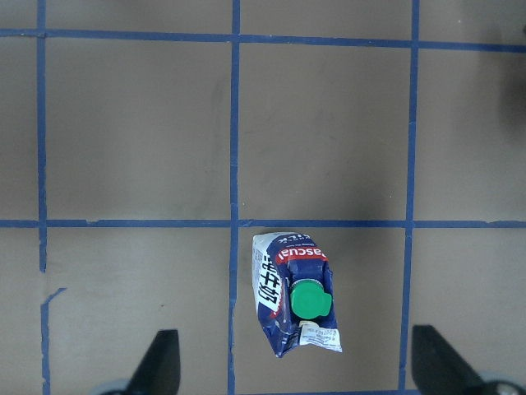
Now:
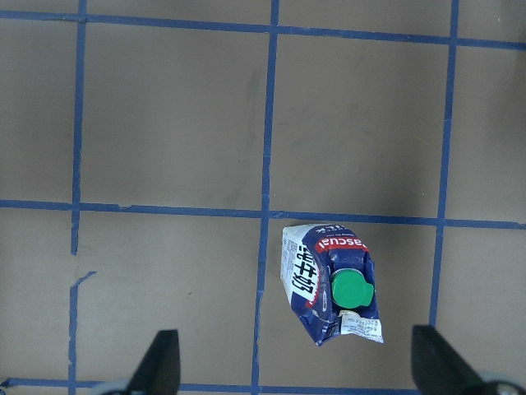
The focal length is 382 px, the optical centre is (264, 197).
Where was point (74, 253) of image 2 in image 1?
[43, 271]
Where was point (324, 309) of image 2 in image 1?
[284, 321]
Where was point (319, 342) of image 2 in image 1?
[279, 354]
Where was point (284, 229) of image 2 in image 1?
[254, 237]
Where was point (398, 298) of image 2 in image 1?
[370, 301]
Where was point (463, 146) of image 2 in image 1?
[429, 148]
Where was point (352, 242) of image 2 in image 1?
[312, 252]
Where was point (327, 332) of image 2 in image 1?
[287, 344]
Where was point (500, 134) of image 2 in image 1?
[465, 135]
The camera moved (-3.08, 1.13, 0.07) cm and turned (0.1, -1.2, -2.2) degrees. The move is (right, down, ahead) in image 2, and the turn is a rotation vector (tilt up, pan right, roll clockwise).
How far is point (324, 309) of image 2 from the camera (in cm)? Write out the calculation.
Same point in image 1: (284, 321)
Lens distortion: small
Corrected for the turn = (284, 321) rotated by (-0.1, 1.2, 2.2) degrees = (287, 323)
Shift in x = 287 - 324 = -37 px
Pixels from centre = 287 - 264 = 23 px
Depth = (focal length * move right - pixels from centre * move ahead) / shift = (382 * (-3.08) - 23 * 0.07) / (-37) = (-1176.56 - 1.61) / (-37) = -1178.17 / (-37) = 31.8 cm
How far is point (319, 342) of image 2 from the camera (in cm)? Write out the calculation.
Same point in image 1: (279, 354)
Lens distortion: small
Corrected for the turn = (279, 354) rotated by (-0.1, 1.2, 2.2) degrees = (281, 356)
Shift in x = 281 - 319 = -38 px
Pixels from centre = 281 - 264 = 17 px
Depth = (focal length * move right - pixels from centre * move ahead) / shift = (382 * (-3.08) - 17 * 0.07) / (-38) = (-1176.56 - 1.19) / (-38) = -1177.75 / (-38) = 31.0 cm
